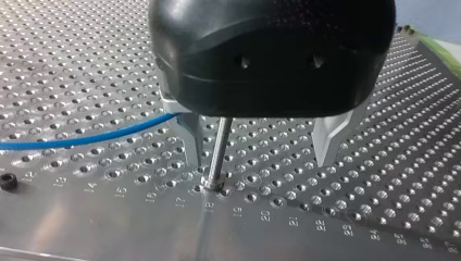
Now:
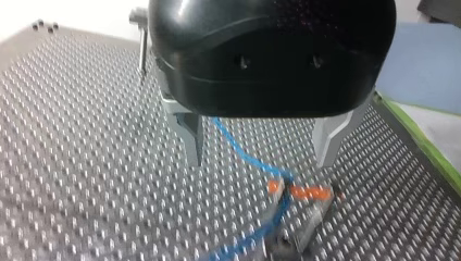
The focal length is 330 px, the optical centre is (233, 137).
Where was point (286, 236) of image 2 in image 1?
hidden
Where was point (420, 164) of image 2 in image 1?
[447, 83]
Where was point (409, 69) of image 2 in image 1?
[448, 10]
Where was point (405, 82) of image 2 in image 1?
[442, 22]
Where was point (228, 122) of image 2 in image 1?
hidden
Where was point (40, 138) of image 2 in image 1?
[41, 24]
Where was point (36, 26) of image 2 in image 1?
out of view
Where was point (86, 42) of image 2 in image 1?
out of view
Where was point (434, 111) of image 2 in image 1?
out of view
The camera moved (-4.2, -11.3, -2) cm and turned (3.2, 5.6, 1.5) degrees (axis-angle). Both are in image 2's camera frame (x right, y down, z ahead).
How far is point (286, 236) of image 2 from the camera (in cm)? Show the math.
Same point in image 1: hidden, so can't triangulate
Depth by eye ~ 37.1 cm
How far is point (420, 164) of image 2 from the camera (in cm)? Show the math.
Same point in image 1: (447, 83)
Lens distortion: small
Corrected for the turn = (447, 83) rotated by (-3.2, -5.6, -1.5) degrees = (401, 99)
Parallax in y = 99 - 164 = -65 px
Pixels from centre = 99 - 137 = -38 px
Depth = (focal length * move down - pixels from centre * move ahead) / parallax = (330 * (-11.3) - (-38) * (-2)) / (-65) = (-3729 - 76) / (-65) = -3805 / (-65) = 58.5 cm
